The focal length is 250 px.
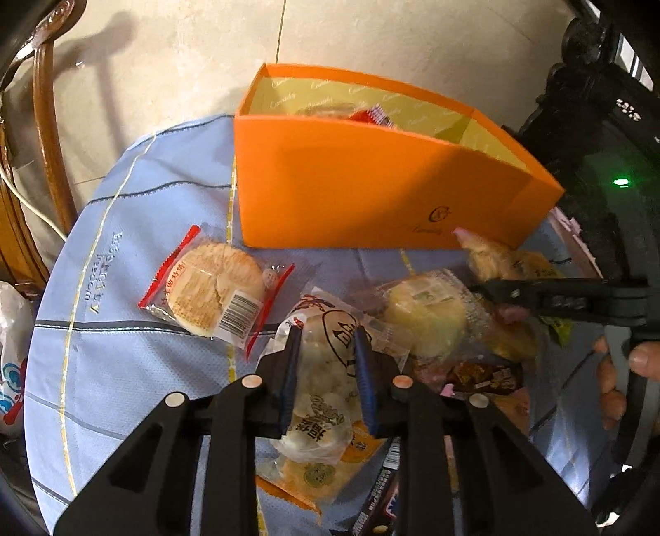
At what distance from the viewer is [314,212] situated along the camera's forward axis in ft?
0.591

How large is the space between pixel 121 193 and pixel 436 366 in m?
0.364

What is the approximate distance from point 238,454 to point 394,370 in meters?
0.061

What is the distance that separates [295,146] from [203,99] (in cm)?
31.2

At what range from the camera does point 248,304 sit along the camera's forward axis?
6.40 inches

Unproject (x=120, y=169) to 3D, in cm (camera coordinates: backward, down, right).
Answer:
(-24.6, -14.4, -28.8)

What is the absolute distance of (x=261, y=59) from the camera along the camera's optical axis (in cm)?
26.3

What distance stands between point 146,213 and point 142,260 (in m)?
0.063

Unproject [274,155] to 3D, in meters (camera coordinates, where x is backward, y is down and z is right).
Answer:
(-0.135, -0.068, -0.031)

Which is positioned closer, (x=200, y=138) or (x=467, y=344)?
(x=467, y=344)

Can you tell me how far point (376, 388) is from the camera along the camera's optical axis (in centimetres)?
7.4

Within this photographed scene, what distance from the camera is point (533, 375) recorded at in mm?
173

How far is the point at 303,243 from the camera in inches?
8.19

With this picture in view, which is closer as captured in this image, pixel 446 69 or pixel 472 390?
pixel 472 390

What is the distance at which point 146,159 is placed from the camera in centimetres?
26.0

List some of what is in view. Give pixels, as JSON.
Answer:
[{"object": "clear-wrapped puffed-rice snack", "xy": [320, 396]}]

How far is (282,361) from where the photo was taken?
0.089 meters
